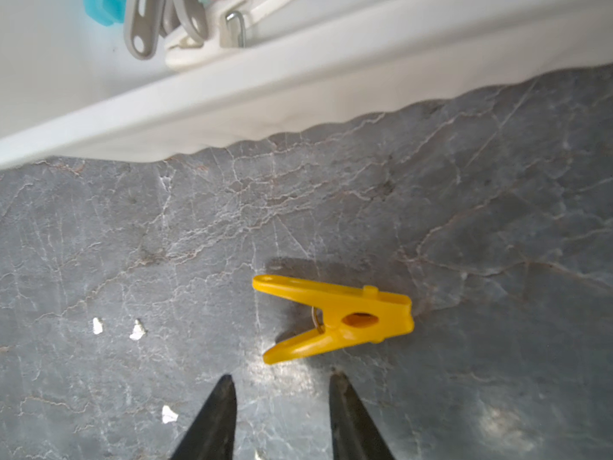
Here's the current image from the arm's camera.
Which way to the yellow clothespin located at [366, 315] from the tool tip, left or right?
right
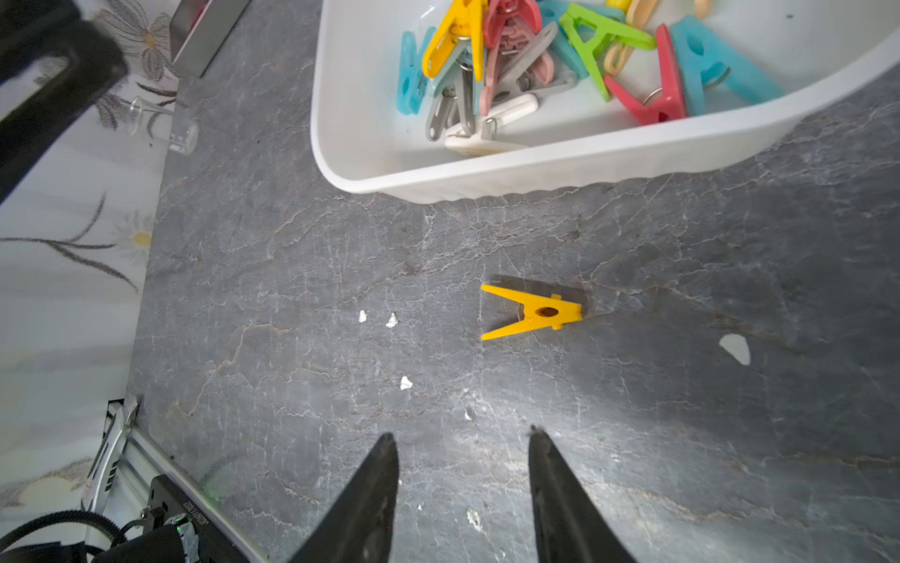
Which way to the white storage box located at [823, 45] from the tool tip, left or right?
right
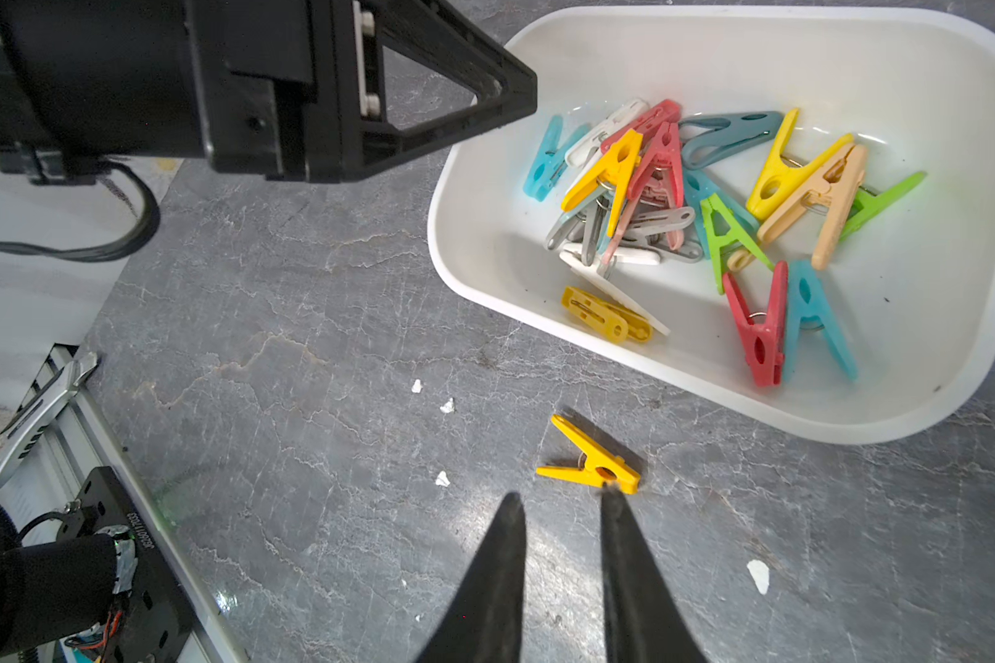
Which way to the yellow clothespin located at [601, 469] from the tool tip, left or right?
right
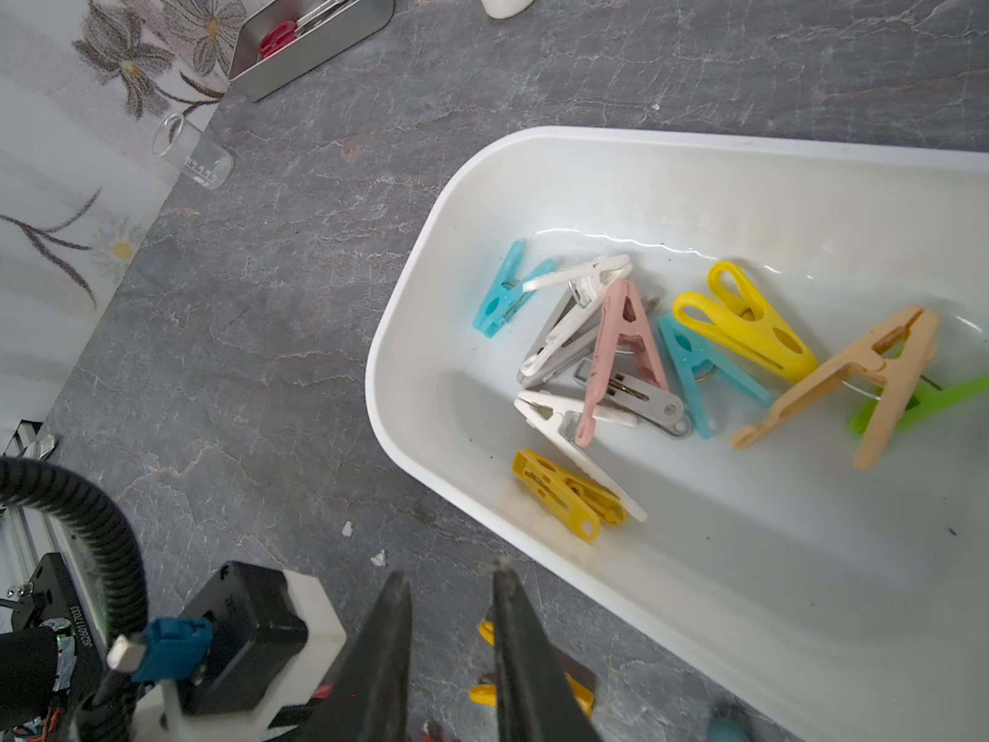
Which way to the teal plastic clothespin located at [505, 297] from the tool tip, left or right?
right
